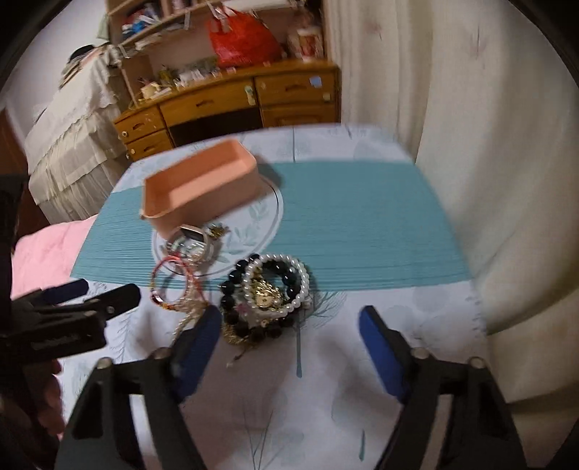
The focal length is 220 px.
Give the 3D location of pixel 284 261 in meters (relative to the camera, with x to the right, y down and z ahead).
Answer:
(-0.006, 0.013, 0.233)

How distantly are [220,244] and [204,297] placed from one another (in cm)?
7.1

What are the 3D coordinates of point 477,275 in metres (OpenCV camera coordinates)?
(0.234, 0.033, 0.202)

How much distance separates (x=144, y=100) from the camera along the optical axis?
2.743 ft

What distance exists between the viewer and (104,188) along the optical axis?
1.022 m

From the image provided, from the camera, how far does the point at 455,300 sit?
191mm

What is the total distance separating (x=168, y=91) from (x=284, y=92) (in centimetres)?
61.0

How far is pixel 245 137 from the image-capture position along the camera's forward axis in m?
0.429

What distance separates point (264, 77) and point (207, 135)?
0.427 metres

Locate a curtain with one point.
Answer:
(489, 145)

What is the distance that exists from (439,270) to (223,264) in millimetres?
254

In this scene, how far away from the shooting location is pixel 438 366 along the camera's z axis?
0.063m

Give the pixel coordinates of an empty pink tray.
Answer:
[170, 203]

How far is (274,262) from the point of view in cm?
23.1

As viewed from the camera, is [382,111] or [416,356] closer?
[416,356]

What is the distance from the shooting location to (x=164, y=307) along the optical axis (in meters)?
0.223

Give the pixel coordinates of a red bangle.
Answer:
[170,278]

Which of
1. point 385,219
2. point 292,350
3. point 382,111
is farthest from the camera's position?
point 382,111

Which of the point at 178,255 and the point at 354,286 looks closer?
the point at 354,286

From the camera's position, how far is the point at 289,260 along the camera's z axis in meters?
0.234
